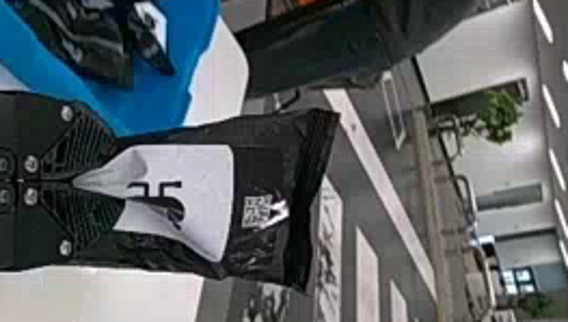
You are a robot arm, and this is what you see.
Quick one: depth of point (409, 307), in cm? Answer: 472.4 centimetres
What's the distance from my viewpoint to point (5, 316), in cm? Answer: 34.5 centimetres
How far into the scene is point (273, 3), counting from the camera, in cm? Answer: 217.9 centimetres
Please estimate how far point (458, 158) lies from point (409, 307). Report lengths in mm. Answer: 3313 millimetres
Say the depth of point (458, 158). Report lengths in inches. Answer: 287.5 inches
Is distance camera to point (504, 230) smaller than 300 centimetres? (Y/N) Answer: N
